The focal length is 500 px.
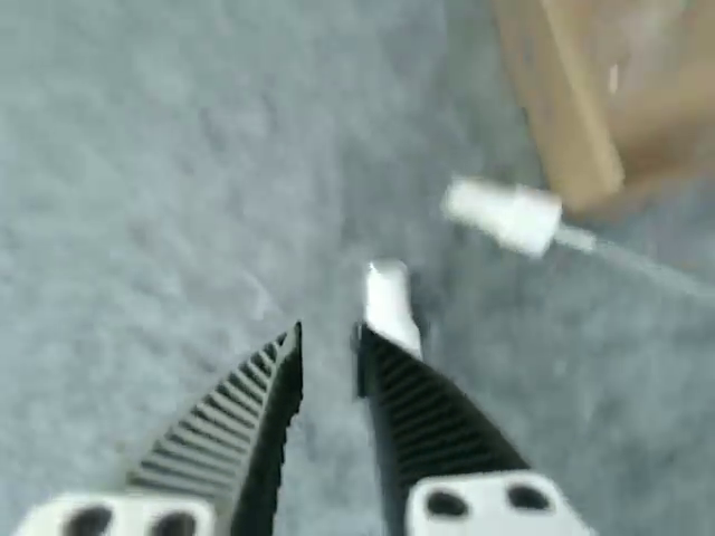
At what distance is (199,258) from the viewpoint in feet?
0.822

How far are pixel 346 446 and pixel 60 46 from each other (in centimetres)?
27.9

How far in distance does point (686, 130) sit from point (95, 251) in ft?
0.949

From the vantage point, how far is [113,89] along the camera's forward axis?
0.938 feet

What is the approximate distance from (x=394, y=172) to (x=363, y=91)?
0.156 ft

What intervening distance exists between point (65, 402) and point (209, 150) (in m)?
0.146

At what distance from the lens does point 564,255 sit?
0.699 feet

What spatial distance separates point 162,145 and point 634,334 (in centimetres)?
24.5

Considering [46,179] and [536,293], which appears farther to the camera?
[46,179]

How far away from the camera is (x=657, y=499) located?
0.203 m

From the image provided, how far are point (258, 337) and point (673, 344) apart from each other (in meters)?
0.177

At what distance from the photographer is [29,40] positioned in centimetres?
30.0

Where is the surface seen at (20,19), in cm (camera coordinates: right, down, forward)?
(-20.4, -15.4, 30.4)

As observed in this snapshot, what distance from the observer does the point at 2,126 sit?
0.295 metres

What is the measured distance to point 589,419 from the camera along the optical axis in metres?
0.208

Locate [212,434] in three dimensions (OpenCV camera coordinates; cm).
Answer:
(-2.6, 2.9, 9.1)

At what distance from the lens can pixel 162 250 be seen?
0.256 meters

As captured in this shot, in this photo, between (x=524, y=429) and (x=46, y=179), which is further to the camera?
(x=46, y=179)

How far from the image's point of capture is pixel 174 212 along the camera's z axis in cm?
26.0

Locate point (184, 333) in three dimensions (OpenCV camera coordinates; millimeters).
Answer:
(-83, 29, 246)
